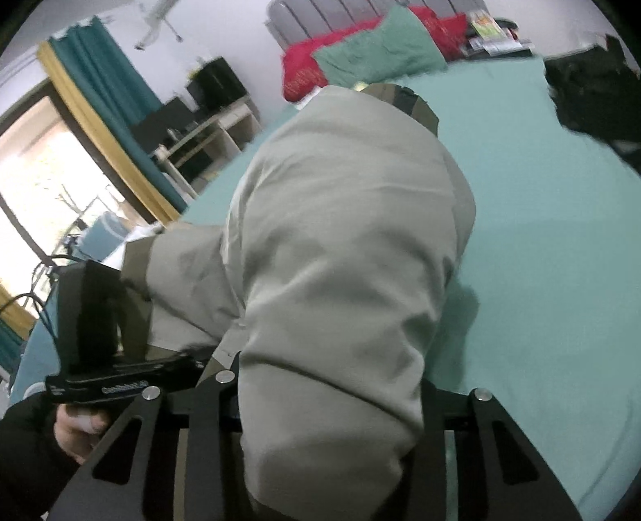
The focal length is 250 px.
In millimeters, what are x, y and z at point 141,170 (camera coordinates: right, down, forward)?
(-1216, -621, 1320)

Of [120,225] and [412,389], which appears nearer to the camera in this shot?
[412,389]

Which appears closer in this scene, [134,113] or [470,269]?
[470,269]

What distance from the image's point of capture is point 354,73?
915 millimetres

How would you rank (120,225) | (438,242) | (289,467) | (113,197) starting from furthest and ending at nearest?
(113,197)
(120,225)
(438,242)
(289,467)

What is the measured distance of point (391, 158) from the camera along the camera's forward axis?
0.084 metres

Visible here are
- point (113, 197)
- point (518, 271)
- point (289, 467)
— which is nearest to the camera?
point (289, 467)

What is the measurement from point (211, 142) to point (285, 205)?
6.939ft

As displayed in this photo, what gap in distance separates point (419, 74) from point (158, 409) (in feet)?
3.757

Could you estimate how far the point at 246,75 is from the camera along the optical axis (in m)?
1.603

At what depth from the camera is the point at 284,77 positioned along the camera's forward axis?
122.8 cm

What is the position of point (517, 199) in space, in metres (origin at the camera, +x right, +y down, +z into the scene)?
(0.209, -0.065, 0.201)

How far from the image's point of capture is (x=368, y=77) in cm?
87.3

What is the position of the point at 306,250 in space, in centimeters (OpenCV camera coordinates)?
(-0.4, -0.3, 7.5)

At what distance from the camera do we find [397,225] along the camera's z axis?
0.243 ft

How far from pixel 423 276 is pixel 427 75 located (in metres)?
1.013

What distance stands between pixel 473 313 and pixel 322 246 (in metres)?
0.153

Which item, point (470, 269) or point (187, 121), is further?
point (187, 121)

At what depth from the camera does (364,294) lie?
0.226ft

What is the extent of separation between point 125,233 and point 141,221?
0.785 m

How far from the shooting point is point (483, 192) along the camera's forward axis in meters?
0.233

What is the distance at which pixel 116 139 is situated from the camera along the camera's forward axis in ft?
3.728

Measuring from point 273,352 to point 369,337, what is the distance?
0.088ft
